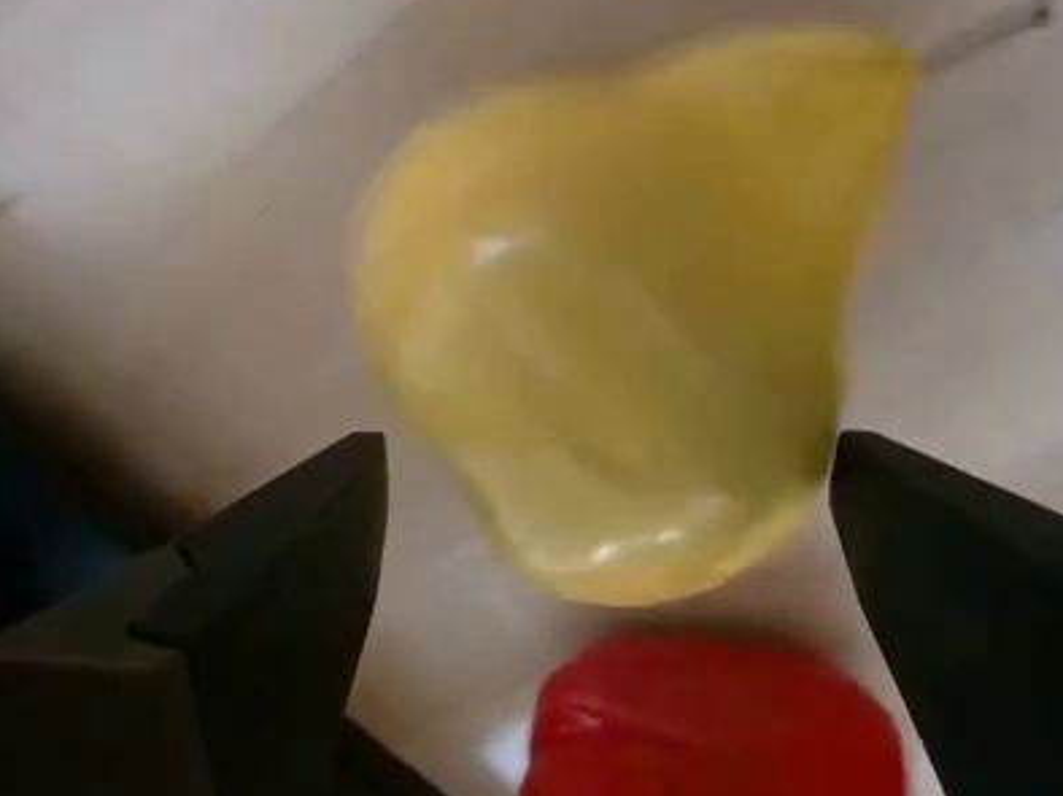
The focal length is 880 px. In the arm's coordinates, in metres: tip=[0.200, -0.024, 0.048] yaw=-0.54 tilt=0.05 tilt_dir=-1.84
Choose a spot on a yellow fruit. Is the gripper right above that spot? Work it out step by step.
Yellow fruit: at (627, 298)
Where the gripper would land: (600, 477)
Gap right in the picture ≈ 0.002 m
Gap up in the picture ≈ 0.023 m
Picture right, in the arm's axes = (cos(yaw), sin(yaw)) = (cos(-0.54), sin(-0.54)) = (0.858, -0.514)
Picture up, in the arm's axes = (-sin(yaw), cos(yaw)) = (0.514, 0.858)
Move = gap right · picture right + gap up · picture up = 0.002 · (0.858, -0.514) + 0.023 · (0.514, 0.858) = (0.014, 0.019) m
New position = tip + move = (0.200, -0.024) + (0.014, 0.019) = (0.214, -0.005) m
Length of the move = √(0.014² + 0.019²) = 0.024 m
Lined up (within 0.02 m)? 0.024 ≥ 0.02, so no
